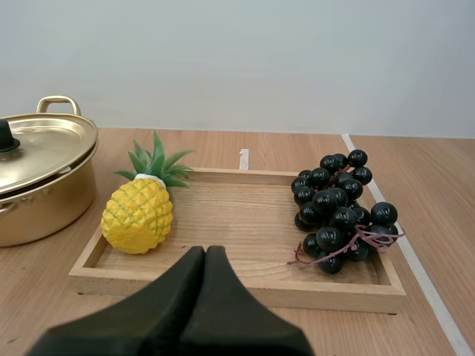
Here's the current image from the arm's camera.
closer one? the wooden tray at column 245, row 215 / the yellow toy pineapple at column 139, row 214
the yellow toy pineapple
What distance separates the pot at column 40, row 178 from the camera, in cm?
24.1 centimetres
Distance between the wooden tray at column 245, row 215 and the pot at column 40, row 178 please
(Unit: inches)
7.4 inches
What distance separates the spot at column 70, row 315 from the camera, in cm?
22.4 centimetres
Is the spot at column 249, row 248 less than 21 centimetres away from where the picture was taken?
no
